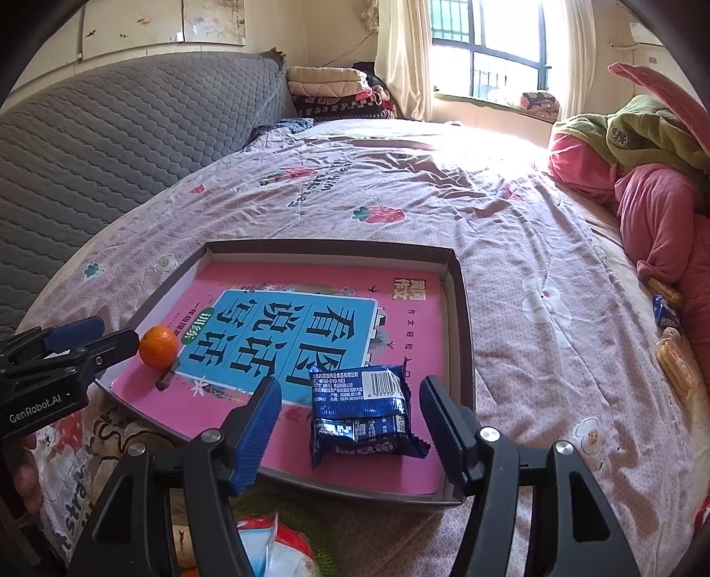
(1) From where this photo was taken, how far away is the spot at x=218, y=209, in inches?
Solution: Approximately 17.1 inches
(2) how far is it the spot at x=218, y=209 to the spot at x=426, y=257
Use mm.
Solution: Approximately 386 millimeters
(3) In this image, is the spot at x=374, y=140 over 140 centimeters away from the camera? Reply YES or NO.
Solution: NO
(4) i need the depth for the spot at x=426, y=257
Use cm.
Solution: Approximately 26.3 centimeters
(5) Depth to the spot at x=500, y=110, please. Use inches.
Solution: Approximately 70.1 inches
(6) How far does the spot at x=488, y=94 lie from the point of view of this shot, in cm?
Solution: Approximately 209.7 centimeters
